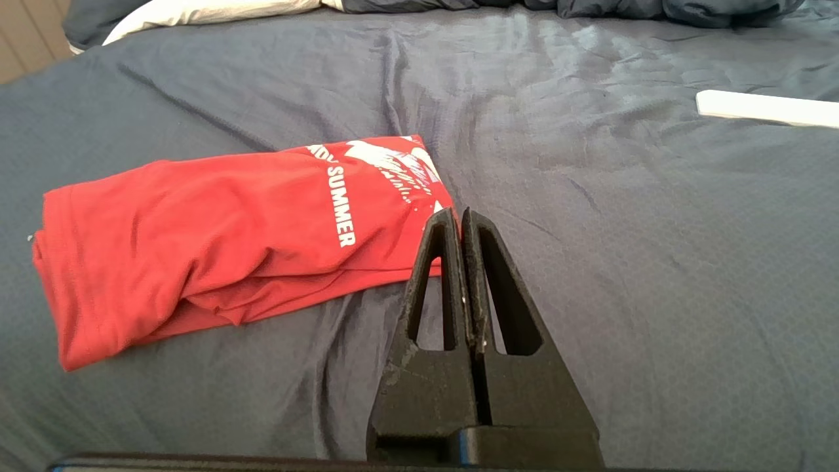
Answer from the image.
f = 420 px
Lengthwise, the garment comes in at around 294 mm.
The garment lies at roughly 288 mm from the camera.
